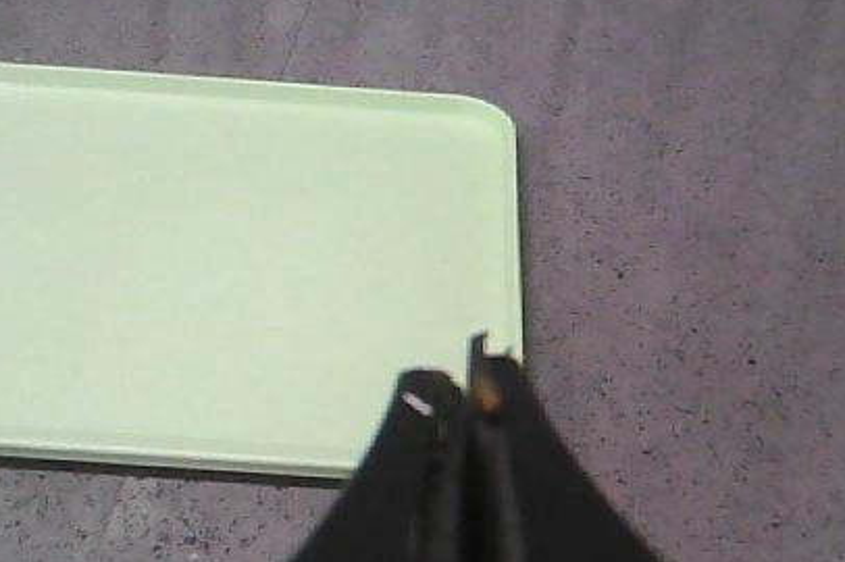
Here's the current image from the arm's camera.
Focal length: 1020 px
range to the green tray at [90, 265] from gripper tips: 37cm
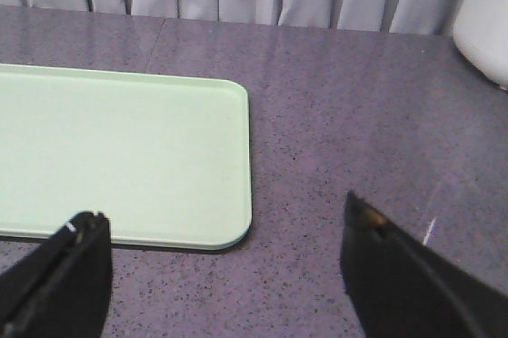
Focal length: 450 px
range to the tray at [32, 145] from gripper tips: 38cm
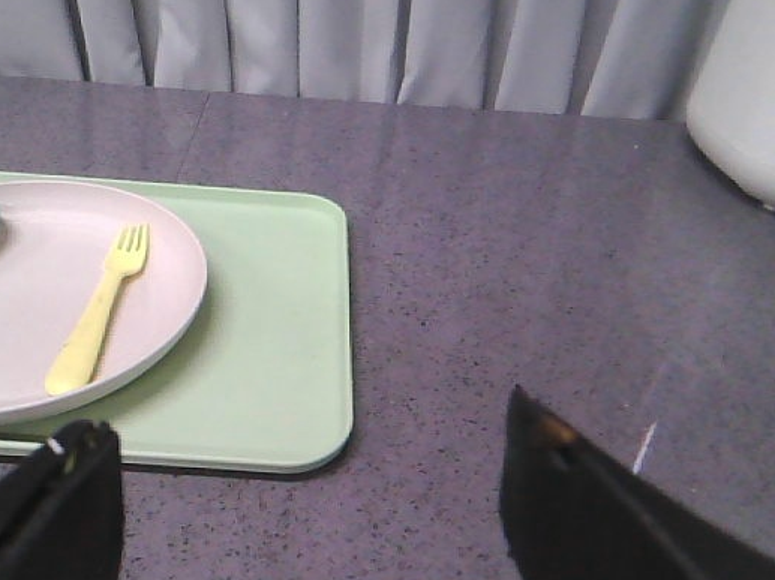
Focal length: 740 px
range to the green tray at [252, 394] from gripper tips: 29cm
